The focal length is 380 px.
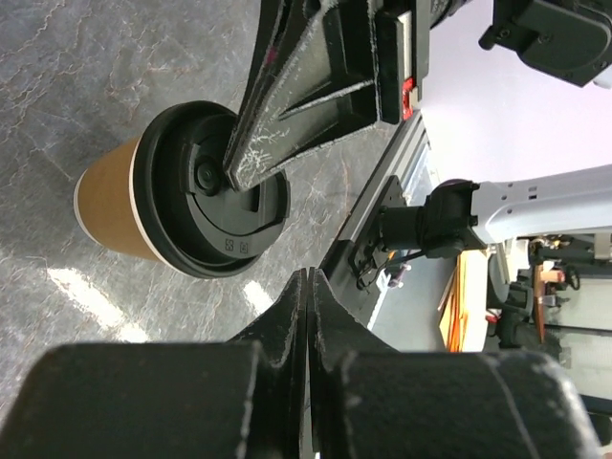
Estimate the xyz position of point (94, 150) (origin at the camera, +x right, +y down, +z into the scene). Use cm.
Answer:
(-13.6, -5.0, 23.3)

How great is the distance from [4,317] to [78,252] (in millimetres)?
48

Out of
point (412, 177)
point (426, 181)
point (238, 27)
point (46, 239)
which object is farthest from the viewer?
point (426, 181)

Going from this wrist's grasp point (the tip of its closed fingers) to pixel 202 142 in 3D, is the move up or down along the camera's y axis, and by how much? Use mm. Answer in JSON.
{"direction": "up", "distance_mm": 58}

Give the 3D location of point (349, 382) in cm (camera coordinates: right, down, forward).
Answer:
(0.3, 1.3, 3.2)

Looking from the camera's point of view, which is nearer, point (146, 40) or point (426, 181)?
point (146, 40)

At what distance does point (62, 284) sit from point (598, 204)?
456 mm

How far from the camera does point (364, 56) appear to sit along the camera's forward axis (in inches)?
6.65

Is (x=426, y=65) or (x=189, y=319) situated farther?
(x=189, y=319)

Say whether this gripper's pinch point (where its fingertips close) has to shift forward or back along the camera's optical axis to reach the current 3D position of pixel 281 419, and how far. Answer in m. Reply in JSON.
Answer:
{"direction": "back", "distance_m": 0.094}

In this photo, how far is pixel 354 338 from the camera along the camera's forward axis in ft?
0.27

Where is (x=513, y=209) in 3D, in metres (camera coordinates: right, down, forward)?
(0.225, -0.024, 0.417)

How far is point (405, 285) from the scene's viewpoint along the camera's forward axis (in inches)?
25.19

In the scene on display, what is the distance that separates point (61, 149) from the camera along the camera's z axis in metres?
0.22

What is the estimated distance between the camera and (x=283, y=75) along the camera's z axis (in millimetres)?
154

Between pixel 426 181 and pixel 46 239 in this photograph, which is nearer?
pixel 46 239

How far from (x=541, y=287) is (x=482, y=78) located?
3.16 metres

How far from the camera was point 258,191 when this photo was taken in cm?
19.6

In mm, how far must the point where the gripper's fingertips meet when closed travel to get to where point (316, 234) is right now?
282

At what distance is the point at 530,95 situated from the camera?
0.64 metres

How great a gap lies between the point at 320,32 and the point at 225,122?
0.06 m

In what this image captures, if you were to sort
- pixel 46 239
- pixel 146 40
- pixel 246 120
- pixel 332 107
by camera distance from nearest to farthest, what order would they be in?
pixel 246 120 < pixel 332 107 < pixel 46 239 < pixel 146 40

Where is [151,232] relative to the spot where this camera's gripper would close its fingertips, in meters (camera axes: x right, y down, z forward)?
(-0.067, -0.018, 0.010)

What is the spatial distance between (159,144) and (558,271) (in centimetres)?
418.3

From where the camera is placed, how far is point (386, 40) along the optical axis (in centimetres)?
16.1

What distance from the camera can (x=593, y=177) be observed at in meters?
0.38

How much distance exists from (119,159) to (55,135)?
0.07 meters
